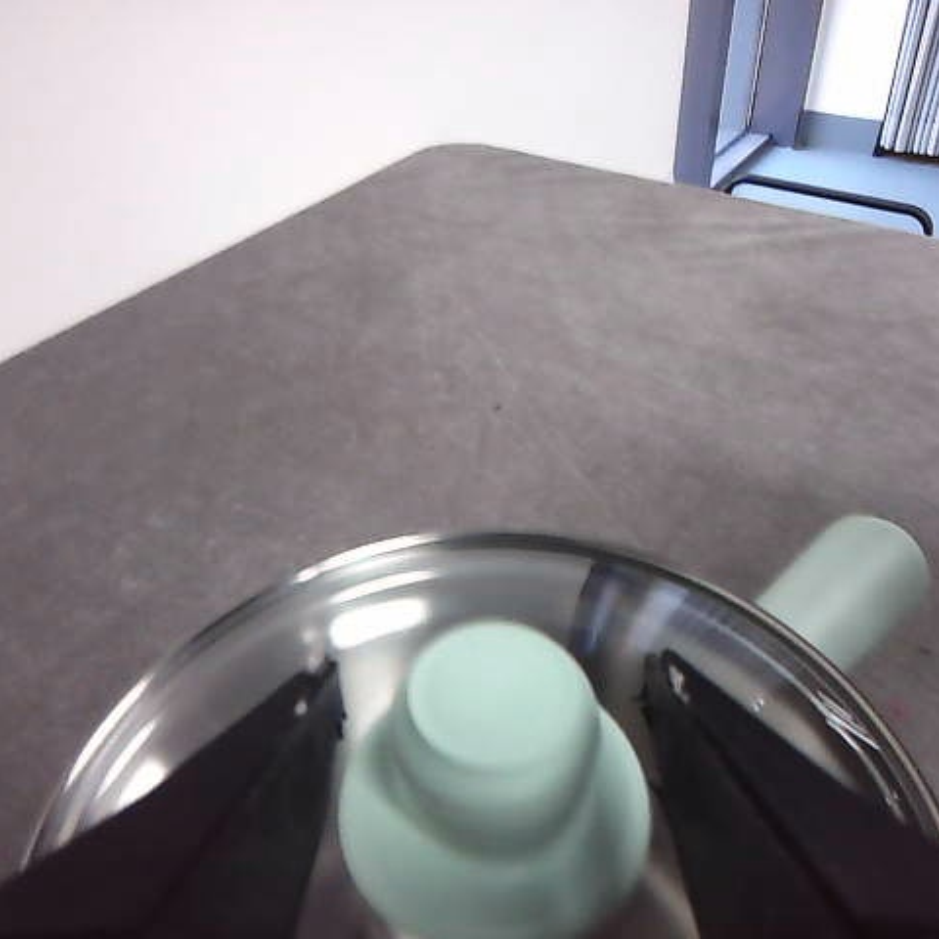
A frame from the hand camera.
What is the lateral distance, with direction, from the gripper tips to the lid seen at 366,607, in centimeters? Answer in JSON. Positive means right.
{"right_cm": -3.0}
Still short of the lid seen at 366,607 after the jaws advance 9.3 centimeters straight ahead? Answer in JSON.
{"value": false}
